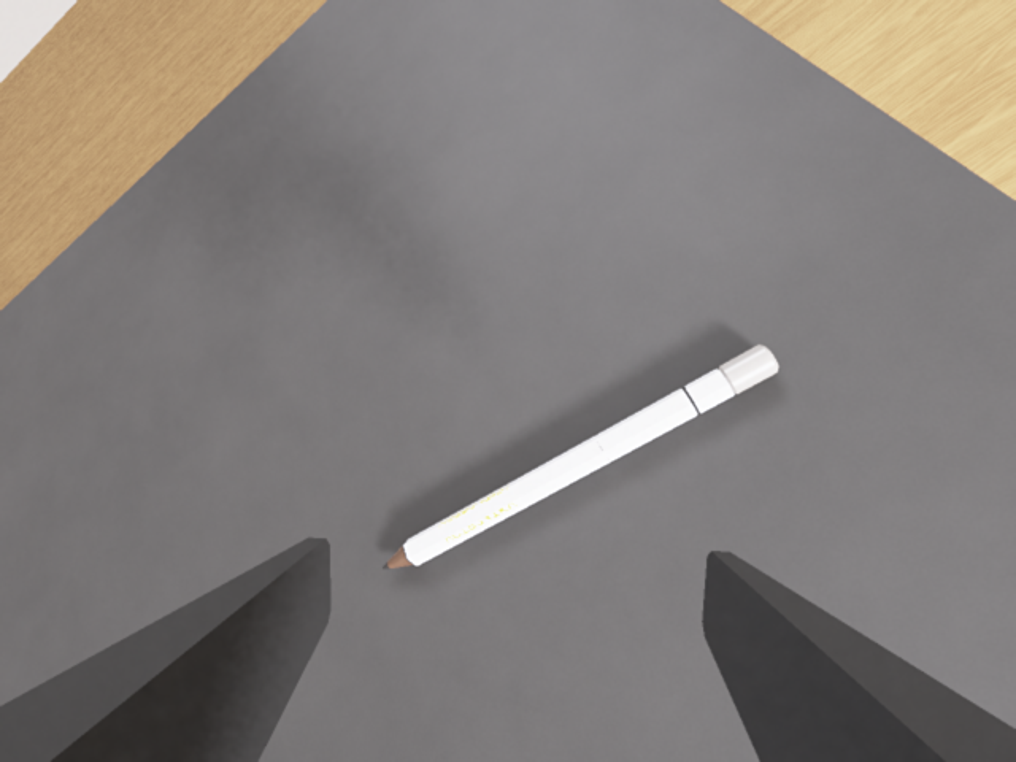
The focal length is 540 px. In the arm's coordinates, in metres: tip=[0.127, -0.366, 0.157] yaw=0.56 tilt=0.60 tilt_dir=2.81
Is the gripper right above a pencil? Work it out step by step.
Pencil: pixel (589, 454)
Spot straight below the gripper: (623, 575)
Error right in the image: about -0.007 m
Error up in the image: about 0.035 m
Image right, in the arm's axes = (cos(yaw), sin(yaw)) = (cos(0.56), sin(0.56)) = (0.847, 0.531)
Image up, in the arm's axes = (-sin(yaw), cos(yaw)) = (-0.531, 0.847)
Move = error right * image right + error up * image up = -0.007 * (0.847, 0.531) + 0.035 * (-0.531, 0.847) = (-0.025, 0.026) m
New position = tip + move = (0.127, -0.366) + (-0.025, 0.026) = (0.102, -0.340) m
Length of the move = sqrt((-0.025)^2 + 0.026^2) = 0.036 m
Lined up (within 0.02 m)? 0.036 >= 0.02, so no
